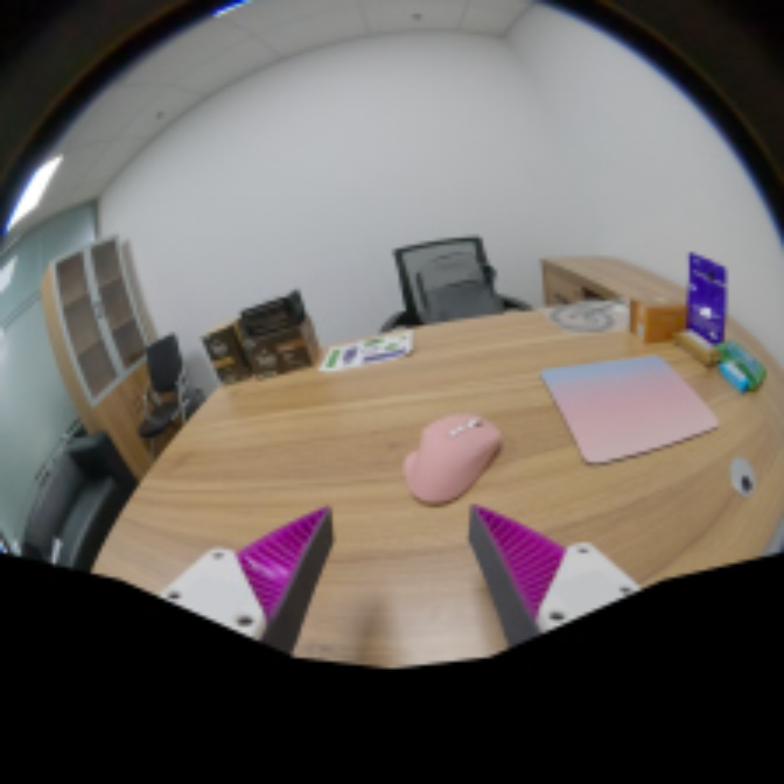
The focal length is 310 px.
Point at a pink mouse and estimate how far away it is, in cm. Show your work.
Pixel: (453, 453)
Edge pixels: (422, 439), (477, 476)
Size in pixels = sqrt((477 - 422)**2 + (476 - 439)**2) = 66 px
True size ~ 6.8 cm
Distance from the camera = focal length * true size / size in pixels = 310 * 6.8 / 66 = 31.9 cm
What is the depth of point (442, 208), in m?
1.523
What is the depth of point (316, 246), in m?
1.672
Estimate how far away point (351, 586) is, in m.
0.222
